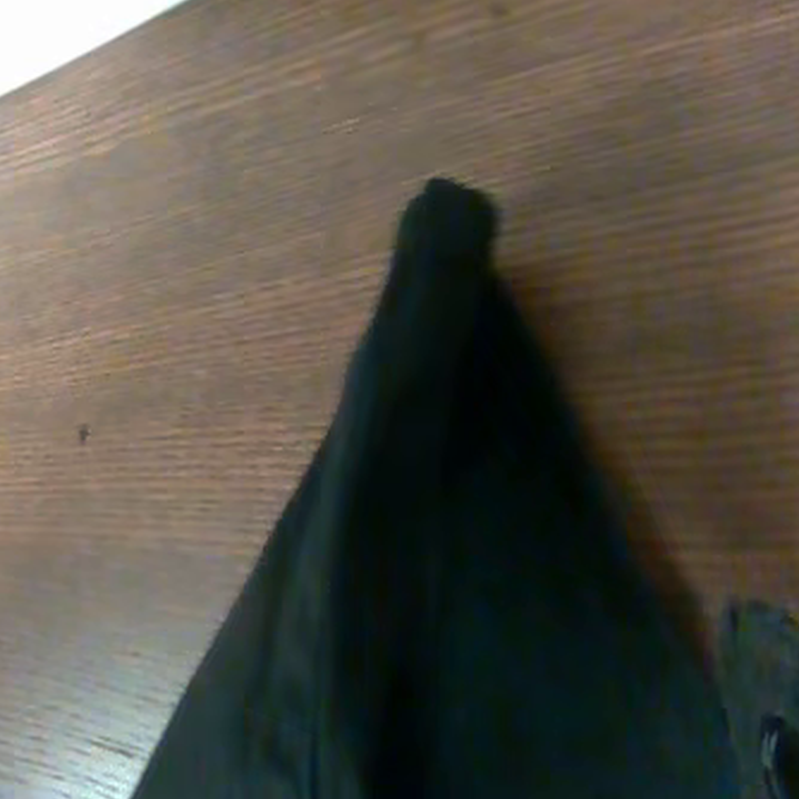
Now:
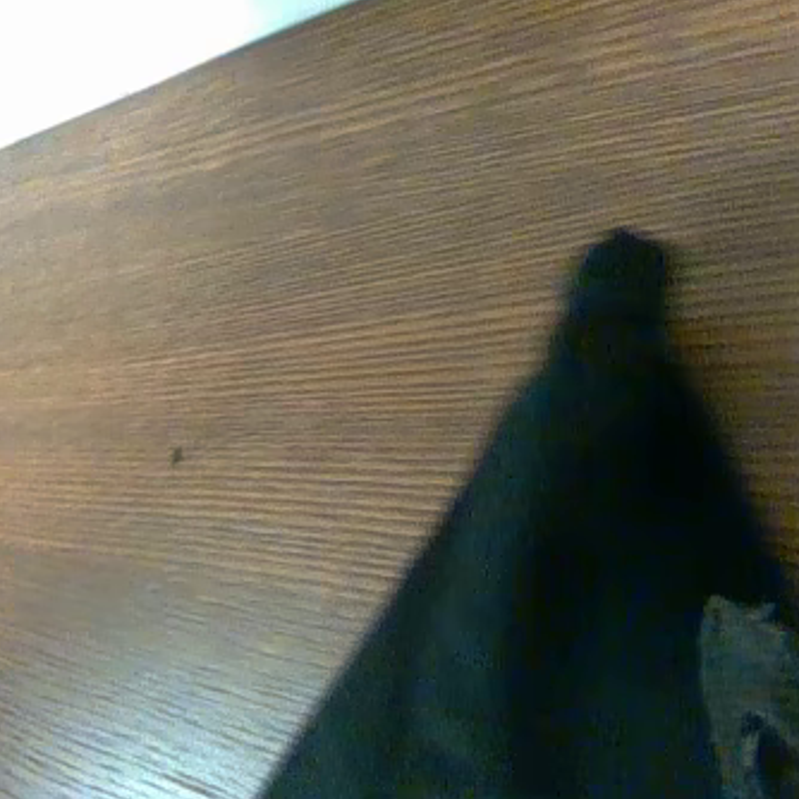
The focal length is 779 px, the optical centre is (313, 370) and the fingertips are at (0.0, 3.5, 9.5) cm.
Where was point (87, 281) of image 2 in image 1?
out of view
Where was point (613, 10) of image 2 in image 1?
out of view
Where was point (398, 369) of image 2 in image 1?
[275, 333]
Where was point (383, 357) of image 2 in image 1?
[262, 322]
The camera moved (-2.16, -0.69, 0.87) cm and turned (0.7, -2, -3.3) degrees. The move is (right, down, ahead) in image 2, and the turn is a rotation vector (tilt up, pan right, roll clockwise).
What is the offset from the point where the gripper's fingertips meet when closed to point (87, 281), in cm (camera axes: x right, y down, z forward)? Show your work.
Match in image 1: out of view, so can't triangulate
Estimated depth ~ 25.5 cm
Right of the camera = (x - centre x) * depth / focal length = (87 - 313) * 25.5 / 779 = -7.4 cm
Down from the camera = (y - centre y) * depth / focal length = (281 - 370) * 25.5 / 779 = -2.9 cm
From the fingertips = (right, down, depth) - fingertips = (-7.4, -2.9, 25.5) - (0.0, 3.5, 9.5) = (-7.4, -6.4, 16.0) cm
Between the fingers? no
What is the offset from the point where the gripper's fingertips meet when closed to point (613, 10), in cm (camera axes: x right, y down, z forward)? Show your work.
Match in image 1: out of view, so can't triangulate
Estimated depth ~ 15.8 cm
Right of the camera = (x - centre x) * depth / focal length = (613 - 313) * 15.8 / 779 = 6.1 cm
Down from the camera = (y - centre y) * depth / focal length = (10 - 370) * 15.8 / 779 = -7.3 cm
From the fingertips = (right, down, depth) - fingertips = (6.1, -7.3, 15.8) - (0.0, 3.5, 9.5) = (6.1, -10.8, 6.3) cm
Between the fingers? no
